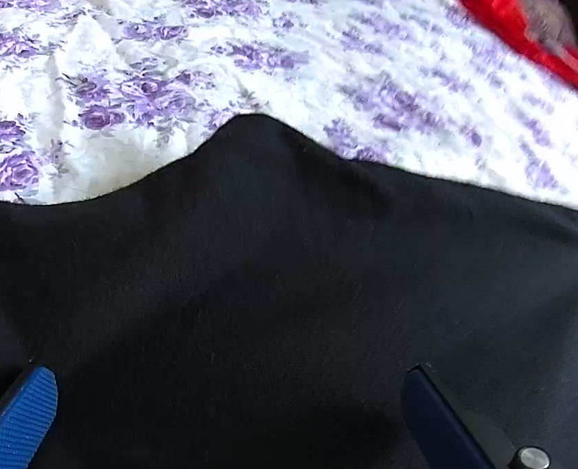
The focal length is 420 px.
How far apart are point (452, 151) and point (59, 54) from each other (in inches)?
9.11

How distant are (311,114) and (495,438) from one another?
183 mm

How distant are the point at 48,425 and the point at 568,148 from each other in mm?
424

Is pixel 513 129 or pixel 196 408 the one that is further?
pixel 513 129

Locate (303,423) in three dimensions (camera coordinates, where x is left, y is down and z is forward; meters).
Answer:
(-0.005, 0.048, 0.101)

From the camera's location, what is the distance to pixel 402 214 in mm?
158

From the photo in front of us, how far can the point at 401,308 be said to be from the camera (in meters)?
0.131

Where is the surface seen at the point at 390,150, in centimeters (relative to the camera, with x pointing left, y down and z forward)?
(-5.4, -4.4, 21.6)

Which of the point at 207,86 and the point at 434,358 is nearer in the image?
the point at 434,358

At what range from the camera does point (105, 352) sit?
93 millimetres

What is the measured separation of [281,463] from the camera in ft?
0.307

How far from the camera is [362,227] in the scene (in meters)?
0.146

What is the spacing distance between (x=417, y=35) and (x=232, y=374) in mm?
391

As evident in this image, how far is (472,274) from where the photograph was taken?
153mm

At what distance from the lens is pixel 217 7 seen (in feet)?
0.980

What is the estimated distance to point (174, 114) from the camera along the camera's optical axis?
18.9 cm

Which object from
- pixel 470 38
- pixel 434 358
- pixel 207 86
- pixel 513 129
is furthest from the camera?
pixel 470 38

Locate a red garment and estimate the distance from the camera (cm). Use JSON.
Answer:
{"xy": [502, 13], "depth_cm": 54.9}

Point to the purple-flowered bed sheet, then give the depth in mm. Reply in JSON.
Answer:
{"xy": [95, 77], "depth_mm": 193}
